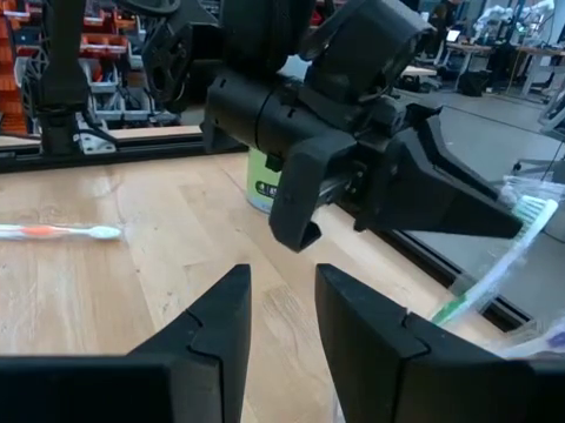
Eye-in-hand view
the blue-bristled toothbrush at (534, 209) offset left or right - 5.5 inches right.
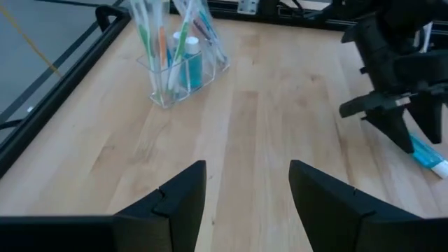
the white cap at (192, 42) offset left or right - 2.6 inches left.
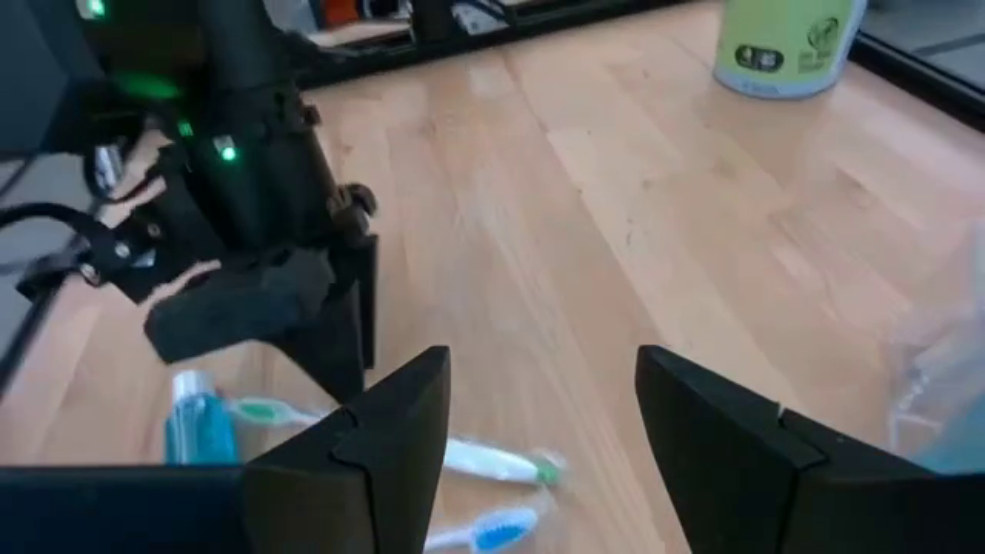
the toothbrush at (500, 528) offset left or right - 0.3 inches left.
